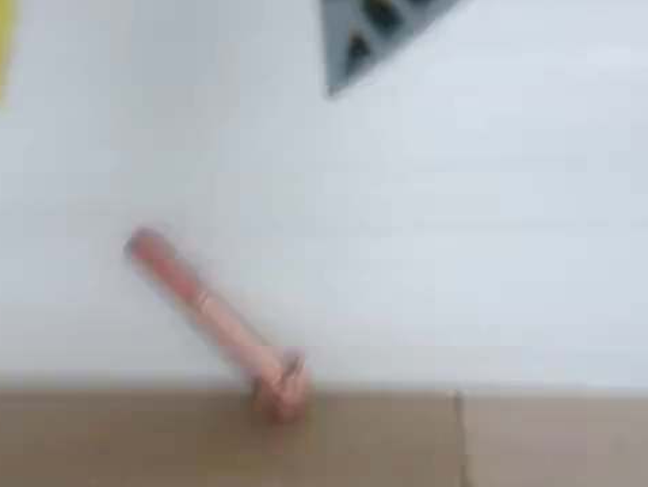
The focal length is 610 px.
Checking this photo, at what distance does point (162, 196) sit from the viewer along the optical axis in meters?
0.315

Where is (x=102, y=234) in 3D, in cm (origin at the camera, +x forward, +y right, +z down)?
(32.0, -11.7, -0.5)

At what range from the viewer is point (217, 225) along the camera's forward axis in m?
0.319

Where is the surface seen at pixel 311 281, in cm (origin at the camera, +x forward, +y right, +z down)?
(32.8, -0.7, 2.0)

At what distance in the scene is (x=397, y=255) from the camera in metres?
0.324

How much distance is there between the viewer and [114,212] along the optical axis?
1.040ft

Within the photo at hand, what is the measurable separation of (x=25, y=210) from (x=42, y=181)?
0.064 ft

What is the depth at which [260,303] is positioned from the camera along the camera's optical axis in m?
0.331

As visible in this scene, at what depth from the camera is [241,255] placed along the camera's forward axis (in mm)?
324

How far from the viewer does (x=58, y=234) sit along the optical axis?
1.050 feet

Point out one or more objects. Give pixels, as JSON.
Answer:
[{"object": "box wall", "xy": [76, 452]}, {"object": "bolt", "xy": [217, 324]}]

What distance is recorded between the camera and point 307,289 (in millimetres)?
329
